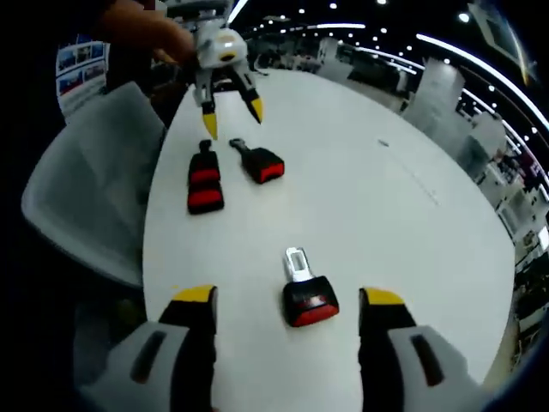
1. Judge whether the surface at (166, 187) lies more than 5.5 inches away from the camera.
yes
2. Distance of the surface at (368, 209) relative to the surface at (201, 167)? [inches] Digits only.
10.9
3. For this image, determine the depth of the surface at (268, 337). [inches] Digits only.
6.0
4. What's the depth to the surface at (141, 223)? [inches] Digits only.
9.2
